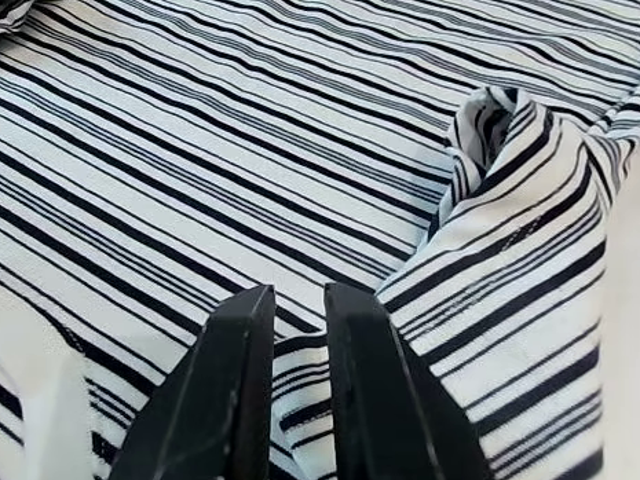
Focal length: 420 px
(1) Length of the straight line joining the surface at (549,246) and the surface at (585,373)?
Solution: roughly 0.041 metres
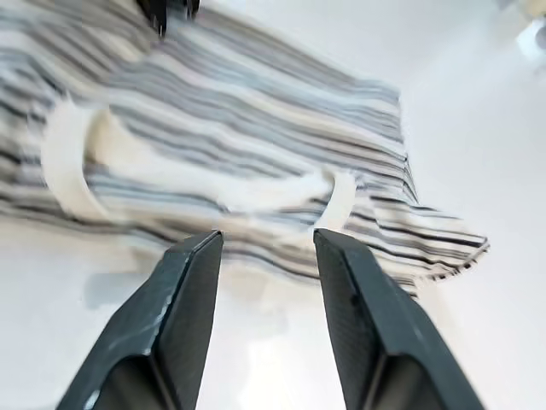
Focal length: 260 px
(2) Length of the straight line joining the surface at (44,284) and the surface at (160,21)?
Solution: roughly 0.190 metres
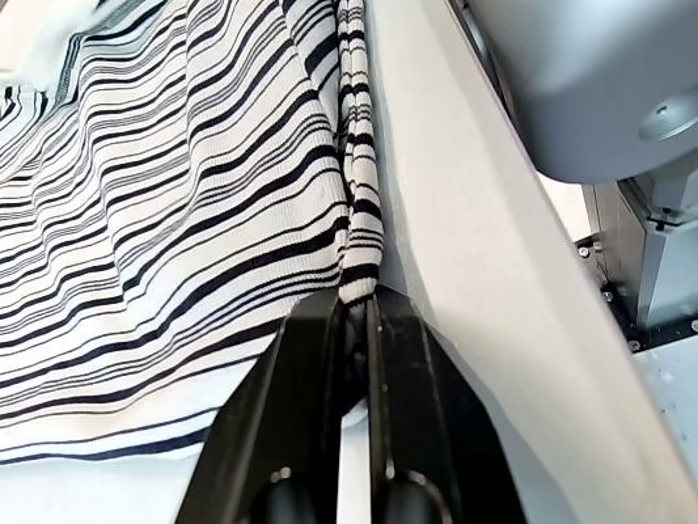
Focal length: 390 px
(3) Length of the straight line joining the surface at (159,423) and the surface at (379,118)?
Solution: roughly 0.115 metres
